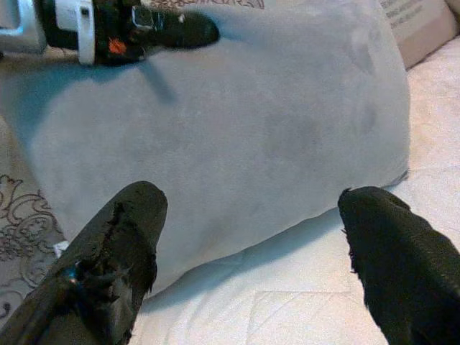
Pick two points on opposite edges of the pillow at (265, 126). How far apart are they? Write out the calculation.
Physical size ≈ 37.3 cm
Edge pixels: (41, 185), (408, 89)
Apparent size = √((408 - 41)² + (185 - 89)²) = 379 px
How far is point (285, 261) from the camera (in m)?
0.30
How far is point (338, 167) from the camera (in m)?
0.29
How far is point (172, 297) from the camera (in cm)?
29.8
